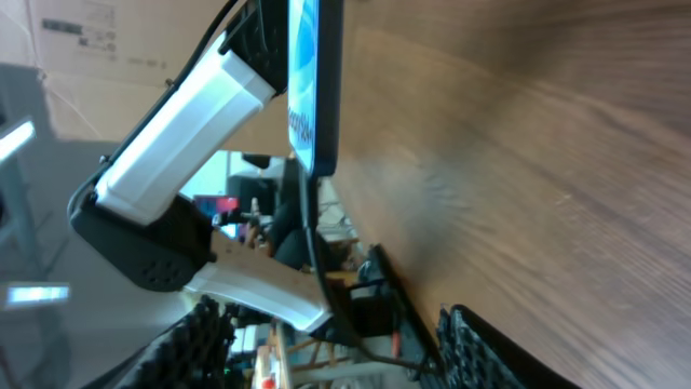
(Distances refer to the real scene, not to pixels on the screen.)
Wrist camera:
* **spatial distance pixel [579, 237] to pixel [246, 95]:** 308 mm
* **spatial distance pixel [146, 31] to pixel [255, 72]:** 633 mm
* **spatial distance pixel [488, 304] to pixel [478, 81]:** 271 mm
